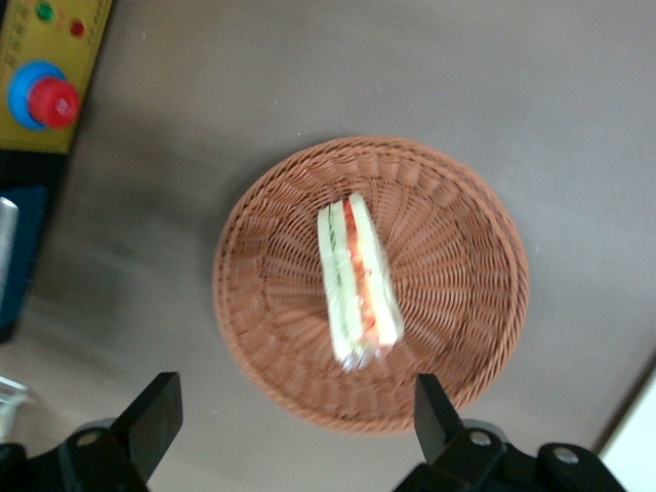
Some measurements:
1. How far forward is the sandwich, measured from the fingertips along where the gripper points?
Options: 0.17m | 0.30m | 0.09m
0.17m
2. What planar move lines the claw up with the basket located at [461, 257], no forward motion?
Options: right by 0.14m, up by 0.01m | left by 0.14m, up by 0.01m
right by 0.14m, up by 0.01m
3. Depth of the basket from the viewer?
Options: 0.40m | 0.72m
0.40m
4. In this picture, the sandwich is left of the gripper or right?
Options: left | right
right
